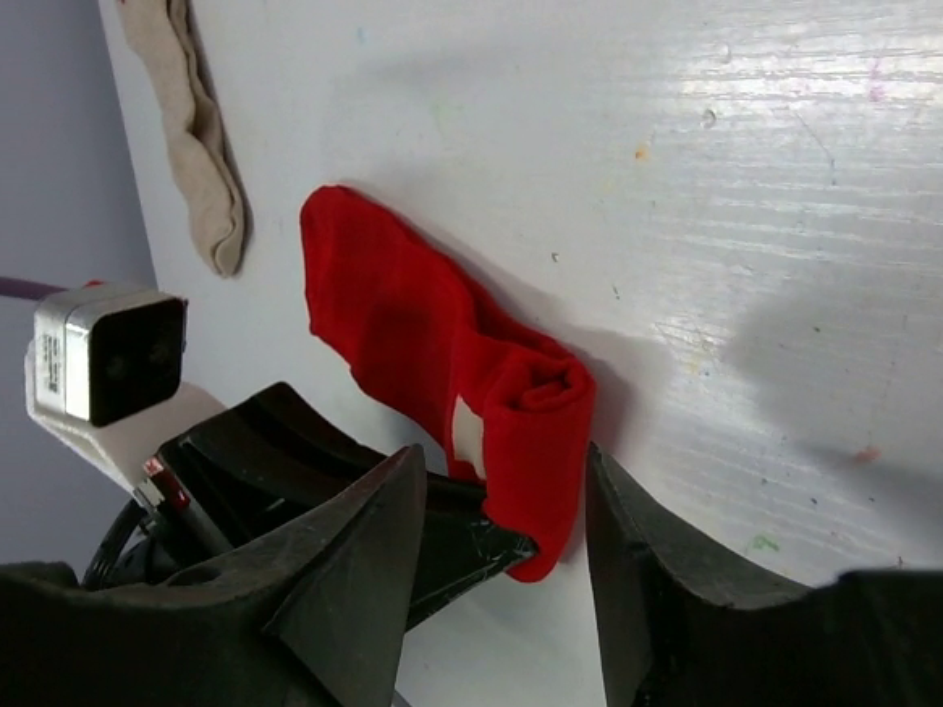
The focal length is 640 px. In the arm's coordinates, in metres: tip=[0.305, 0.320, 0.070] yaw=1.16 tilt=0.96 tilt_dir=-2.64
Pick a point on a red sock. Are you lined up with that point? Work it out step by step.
Red sock: at (424, 338)
Where the gripper would land if lowered vertically: (655, 404)
Error right in the image ≈ -0.104 m
Error up in the image ≈ -0.001 m
Image right, in the arm's axes = (cos(yaw), sin(yaw)) = (cos(1.16), sin(1.16)) = (0.399, 0.917)
Image up, in the arm's axes = (-sin(yaw), cos(yaw)) = (-0.917, 0.399)
Move = error right * image right + error up * image up = -0.104 * (0.399, 0.917) + (-0.001) * (-0.917, 0.399) = (-0.041, -0.096) m
Goal = tip + move = (0.305, 0.320) + (-0.041, -0.096) = (0.264, 0.224) m
Length of the move = sqrt((-0.041)^2 + (-0.096)^2) = 0.104 m
Lined up (within 0.02 m)? 0.104 >= 0.02, so no
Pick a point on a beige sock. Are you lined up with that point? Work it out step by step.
Beige sock: at (159, 33)
Where the gripper would land if lowered vertically: (655, 404)
Error right in the image ≈ -0.348 m
Error up in the image ≈ 0.136 m
Image right, in the arm's axes = (cos(yaw), sin(yaw)) = (cos(1.16), sin(1.16)) = (0.399, 0.917)
Image up, in the arm's axes = (-sin(yaw), cos(yaw)) = (-0.917, 0.399)
Move = error right * image right + error up * image up = -0.348 * (0.399, 0.917) + 0.136 * (-0.917, 0.399) = (-0.264, -0.265) m
Goal = tip + move = (0.305, 0.320) + (-0.264, -0.265) = (0.041, 0.055) m
Length of the move = sqrt((-0.264)^2 + (-0.265)^2) = 0.374 m
Lined up (within 0.02 m)? 0.374 >= 0.02, so no
